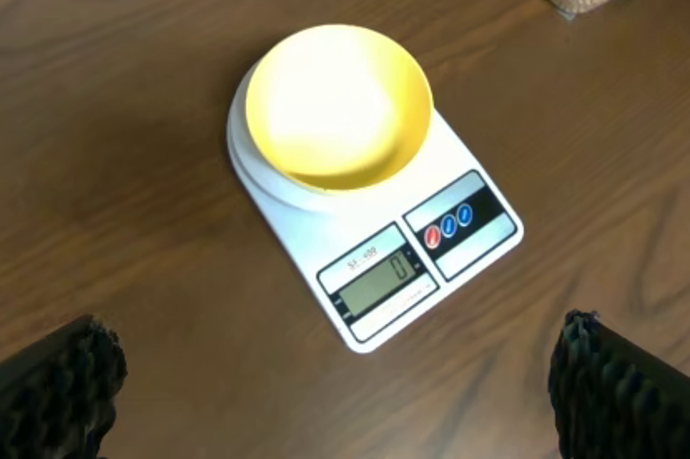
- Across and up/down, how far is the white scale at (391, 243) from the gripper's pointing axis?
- right 35 millimetres; down 146 millimetres
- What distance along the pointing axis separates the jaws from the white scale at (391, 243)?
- 242 millimetres
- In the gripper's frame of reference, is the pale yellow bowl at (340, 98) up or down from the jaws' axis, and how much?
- down 62 millimetres
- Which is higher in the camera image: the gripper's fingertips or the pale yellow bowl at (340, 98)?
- the pale yellow bowl at (340, 98)
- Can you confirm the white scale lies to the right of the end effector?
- yep
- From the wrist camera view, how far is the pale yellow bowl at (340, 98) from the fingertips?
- 309 millimetres
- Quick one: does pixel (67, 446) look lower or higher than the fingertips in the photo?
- lower
